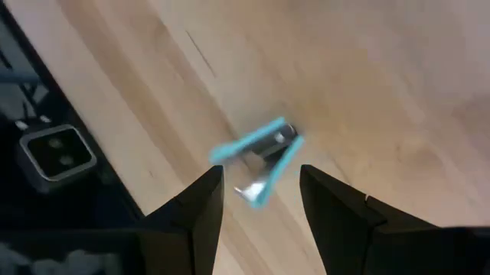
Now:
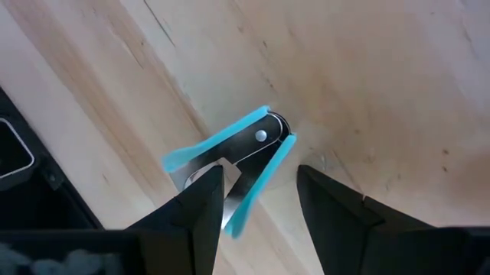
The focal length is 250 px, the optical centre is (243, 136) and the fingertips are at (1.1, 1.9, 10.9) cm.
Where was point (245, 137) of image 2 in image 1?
[268, 139]
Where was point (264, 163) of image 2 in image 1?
[278, 157]
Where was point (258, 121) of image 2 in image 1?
[277, 128]
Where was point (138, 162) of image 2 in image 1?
[180, 159]
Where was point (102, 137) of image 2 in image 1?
[152, 141]
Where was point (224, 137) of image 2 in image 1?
[253, 138]
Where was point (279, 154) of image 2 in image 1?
[290, 150]
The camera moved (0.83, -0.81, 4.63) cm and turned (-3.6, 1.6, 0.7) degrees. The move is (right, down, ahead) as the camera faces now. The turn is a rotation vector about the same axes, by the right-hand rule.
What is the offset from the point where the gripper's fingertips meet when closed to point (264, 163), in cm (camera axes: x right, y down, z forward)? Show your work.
Match in image 1: (278, 157)
Lens distortion: small
Without the rotation = (278, 157) rotated by (3.6, -1.6, -0.7) degrees = (271, 141)
Shift in y = 141 − 163 = -22 px
Pixels from centre = 141 − 136 = 5 px
Depth = (focal length × move down − pixels from centre × move ahead) ÷ shift = (250 × (-0.81) − 5 × 4.63) ÷ (-22) = (-202.5 − 23.15) ÷ (-22) = -225.65 ÷ (-22) = 10.3 cm
Right of the camera = (x − centre x) × depth ÷ focal length = (264 − 243) × 10.3 ÷ 250 = 0.9 cm
Down from the camera = (y − centre y) × depth ÷ focal length = (163 − 136) × 10.3 ÷ 250 = 1.1 cm
From the fingertips = (right, down, depth) − fingertips = (0.9, 1.1, 10.3) − (1.1, 1.9, 10.9) = (-0.2, -0.8, -0.6) cm
Is that point where the fingertips would close? yes
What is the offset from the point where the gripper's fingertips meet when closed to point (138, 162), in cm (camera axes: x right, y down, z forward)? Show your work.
Match in image 1: (180, 159)
Lens distortion: small
Without the rotation = (180, 159) rotated by (3.6, -1.6, -0.7) degrees = (173, 144)
Shift in x = 173 − 138 = 35 px
Pixels from centre = 173 − 243 = -70 px
Depth = (focal length × move right − pixels from centre × move ahead) ÷ shift = (250 × 0.83 − (-70) × 4.63) ÷ 35 = (207.5 − (-324.1)) ÷ 35 = 531.6 ÷ 35 = 15.2 cm
Right of the camera = (x − centre x) × depth ÷ focal length = (138 − 243) × 15.2 ÷ 250 = -6.4 cm
Down from the camera = (y − centre y) × depth ÷ focal length = (162 − 136) × 15.2 ÷ 250 = 1.6 cm
From the fingertips = (right, down, depth) − fingertips = (-6.4, 1.6, 15.2) − (1.1, 1.9, 10.9) = (-7.5, -0.3, 4.3) cm
Is that point where the fingertips would close? no
